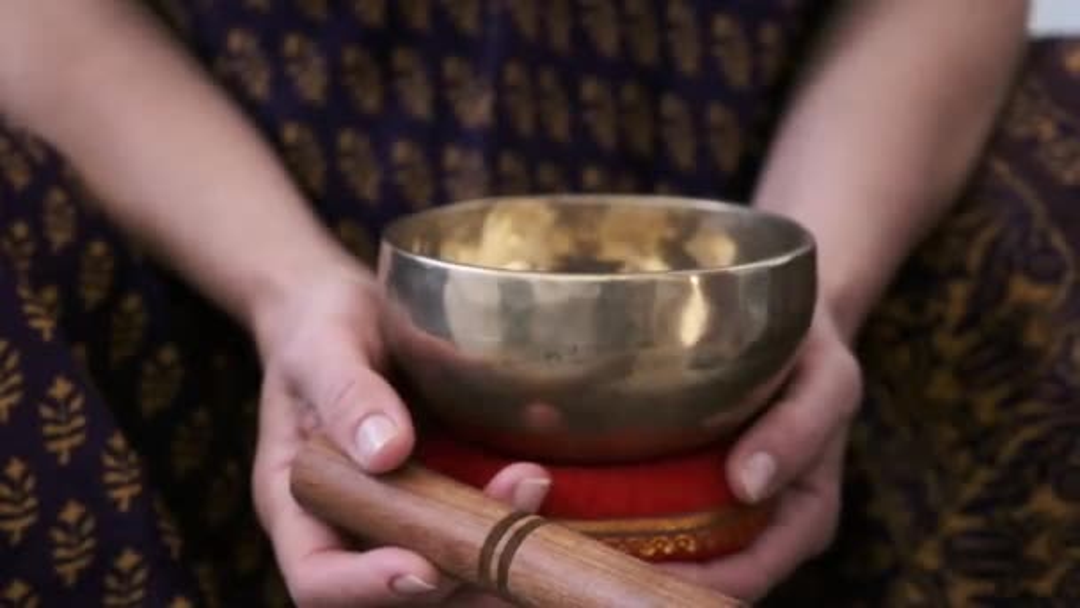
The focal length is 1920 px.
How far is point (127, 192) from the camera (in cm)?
71.0
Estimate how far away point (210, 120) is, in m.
0.713
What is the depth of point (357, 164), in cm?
72.0
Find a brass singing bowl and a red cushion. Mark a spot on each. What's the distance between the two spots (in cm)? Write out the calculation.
Brass singing bowl: at (595, 320), depth: about 52.3 cm
Red cushion: at (626, 498), depth: about 55.3 cm
Difference across the image: about 5.2 cm
Depth difference = 55.3 - 52.3 = 3.0 cm
Distance = sqrt(difference across the image^2 + depth difference^2) = sqrt(5.2^2 + 3.0^2) = 6.0 cm
